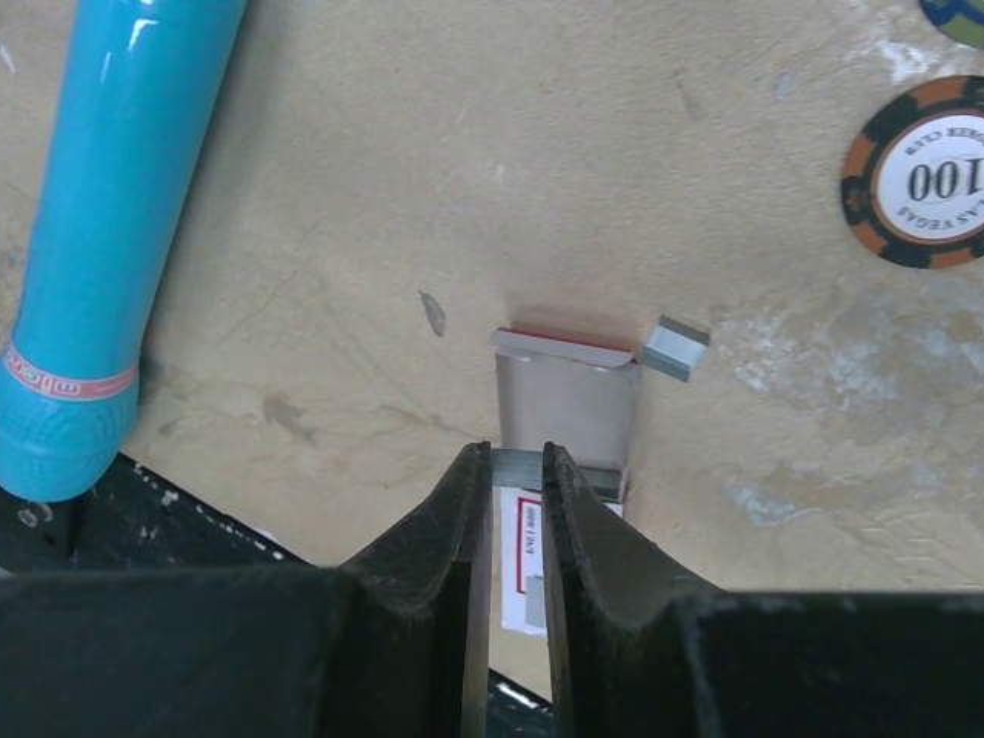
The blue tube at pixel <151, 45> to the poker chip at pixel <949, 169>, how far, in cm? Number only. 17.6
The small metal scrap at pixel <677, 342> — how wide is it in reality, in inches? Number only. 0.6
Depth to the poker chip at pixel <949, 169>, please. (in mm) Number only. 139
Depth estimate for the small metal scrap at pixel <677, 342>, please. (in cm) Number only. 17.6
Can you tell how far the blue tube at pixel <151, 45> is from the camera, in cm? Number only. 14.8
